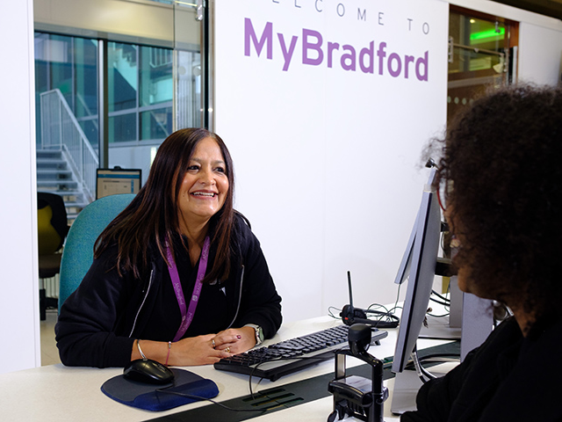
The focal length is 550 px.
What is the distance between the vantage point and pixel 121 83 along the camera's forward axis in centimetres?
617

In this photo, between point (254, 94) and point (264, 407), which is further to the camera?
point (254, 94)

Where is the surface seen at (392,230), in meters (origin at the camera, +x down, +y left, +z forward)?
(0.15, -0.84, 4.15)

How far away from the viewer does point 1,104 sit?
101 inches

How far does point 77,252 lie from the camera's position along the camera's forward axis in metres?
1.73

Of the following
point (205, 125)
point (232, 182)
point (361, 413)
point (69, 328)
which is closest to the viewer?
point (361, 413)

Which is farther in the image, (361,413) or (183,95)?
(183,95)

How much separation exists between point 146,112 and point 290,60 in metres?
3.21

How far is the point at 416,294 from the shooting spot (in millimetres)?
994

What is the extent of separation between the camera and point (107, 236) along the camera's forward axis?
164cm

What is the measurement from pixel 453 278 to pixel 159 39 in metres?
4.84

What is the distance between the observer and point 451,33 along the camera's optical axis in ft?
14.7

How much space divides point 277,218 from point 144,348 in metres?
2.15

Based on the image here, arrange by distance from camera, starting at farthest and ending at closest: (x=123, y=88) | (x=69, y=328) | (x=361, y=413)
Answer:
(x=123, y=88), (x=69, y=328), (x=361, y=413)

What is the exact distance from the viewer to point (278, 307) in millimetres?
1813

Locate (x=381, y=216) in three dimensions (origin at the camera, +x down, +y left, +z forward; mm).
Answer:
(42, -738, 4076)

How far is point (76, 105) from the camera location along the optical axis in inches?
237

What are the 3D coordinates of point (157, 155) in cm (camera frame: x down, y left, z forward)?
(-18, 40, 180)

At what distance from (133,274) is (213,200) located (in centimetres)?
35

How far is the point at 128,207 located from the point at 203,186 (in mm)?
250

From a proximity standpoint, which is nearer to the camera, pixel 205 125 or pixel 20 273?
pixel 20 273

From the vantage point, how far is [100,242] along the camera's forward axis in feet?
5.36

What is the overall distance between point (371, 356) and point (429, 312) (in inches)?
38.9
